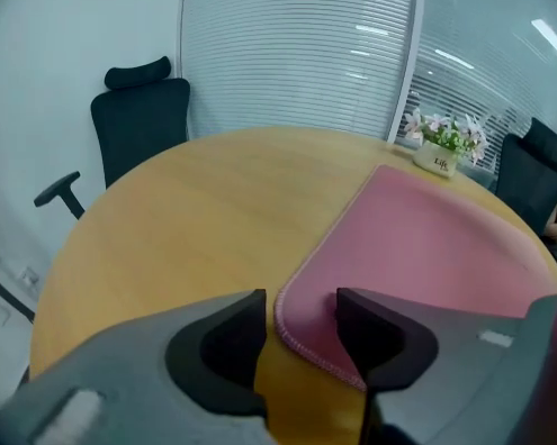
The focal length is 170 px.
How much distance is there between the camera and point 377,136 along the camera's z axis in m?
0.621

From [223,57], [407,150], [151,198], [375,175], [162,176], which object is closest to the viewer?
[151,198]

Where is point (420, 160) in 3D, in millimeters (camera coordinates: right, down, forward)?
(397, -173, 363)

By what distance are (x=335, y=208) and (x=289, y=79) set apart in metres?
0.715

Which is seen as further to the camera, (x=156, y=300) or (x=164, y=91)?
(x=164, y=91)

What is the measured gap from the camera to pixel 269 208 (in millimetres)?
192

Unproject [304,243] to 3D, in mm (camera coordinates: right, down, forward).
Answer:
(24, 19, 155)

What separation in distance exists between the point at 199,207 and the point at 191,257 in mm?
72

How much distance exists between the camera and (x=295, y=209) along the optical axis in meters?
0.193

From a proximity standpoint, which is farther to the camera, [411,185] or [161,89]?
[161,89]

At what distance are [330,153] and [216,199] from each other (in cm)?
28.7

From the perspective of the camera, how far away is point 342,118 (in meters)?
0.630

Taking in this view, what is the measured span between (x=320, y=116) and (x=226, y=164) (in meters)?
0.594

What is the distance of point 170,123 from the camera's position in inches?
27.60

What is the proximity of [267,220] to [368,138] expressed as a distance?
0.635 meters

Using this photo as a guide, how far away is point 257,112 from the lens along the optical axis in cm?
72.7

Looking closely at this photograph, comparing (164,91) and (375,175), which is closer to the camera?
(375,175)

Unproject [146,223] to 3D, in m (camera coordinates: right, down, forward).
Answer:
(-0.143, 0.003, 0.164)

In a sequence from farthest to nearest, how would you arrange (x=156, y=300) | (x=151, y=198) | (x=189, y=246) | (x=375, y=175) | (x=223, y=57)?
(x=223, y=57)
(x=375, y=175)
(x=151, y=198)
(x=189, y=246)
(x=156, y=300)

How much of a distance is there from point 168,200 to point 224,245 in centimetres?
11.2

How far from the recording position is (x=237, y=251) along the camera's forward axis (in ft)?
0.476

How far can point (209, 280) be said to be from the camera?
12.2 cm

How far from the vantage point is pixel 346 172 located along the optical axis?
28.4 cm
